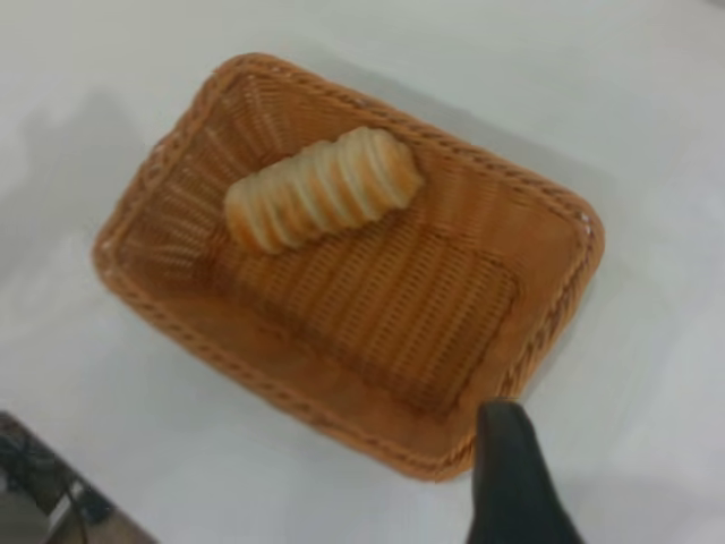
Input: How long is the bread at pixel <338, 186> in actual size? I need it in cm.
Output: 14.0 centimetres
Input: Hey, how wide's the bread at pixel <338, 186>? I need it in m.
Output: 0.062 metres
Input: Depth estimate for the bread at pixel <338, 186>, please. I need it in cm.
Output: 46.2 centimetres
